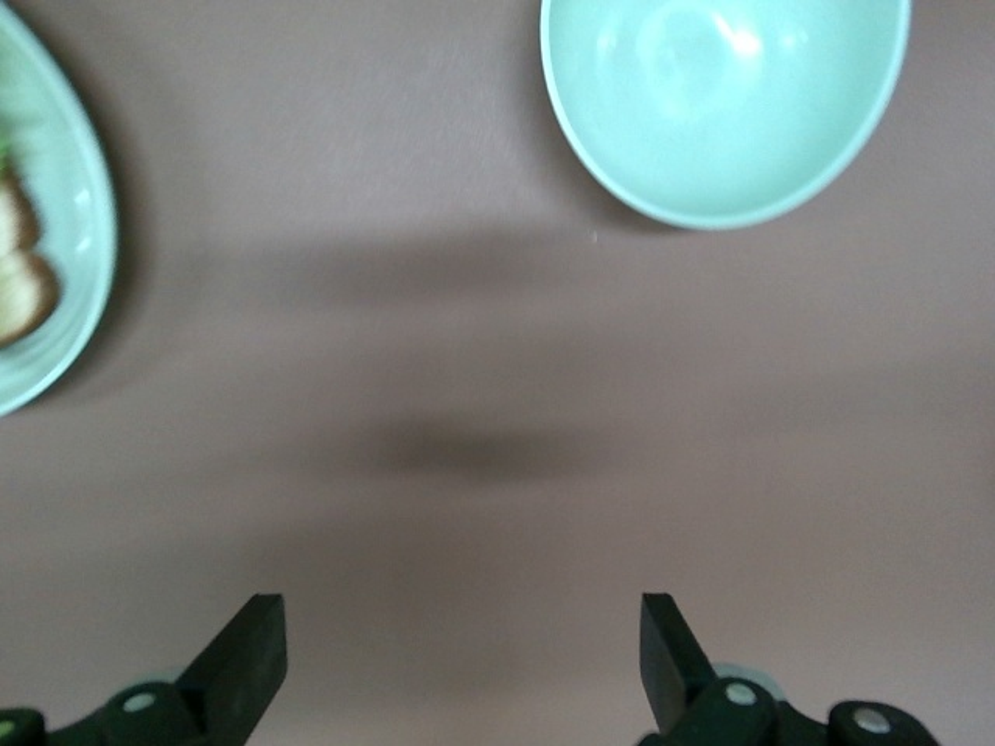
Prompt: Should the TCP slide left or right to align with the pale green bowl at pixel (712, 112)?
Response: right

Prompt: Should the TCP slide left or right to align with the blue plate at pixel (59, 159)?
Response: left

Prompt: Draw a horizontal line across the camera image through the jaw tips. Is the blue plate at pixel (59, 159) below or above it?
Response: above

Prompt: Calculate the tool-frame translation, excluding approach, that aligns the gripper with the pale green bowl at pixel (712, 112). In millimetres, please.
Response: right 101 mm, then up 168 mm

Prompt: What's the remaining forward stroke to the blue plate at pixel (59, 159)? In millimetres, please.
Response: 98 mm

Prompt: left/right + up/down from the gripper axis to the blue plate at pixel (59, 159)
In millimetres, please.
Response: left 174 mm, then up 146 mm

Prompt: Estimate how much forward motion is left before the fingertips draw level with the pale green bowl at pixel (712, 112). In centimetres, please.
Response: 10.8 cm

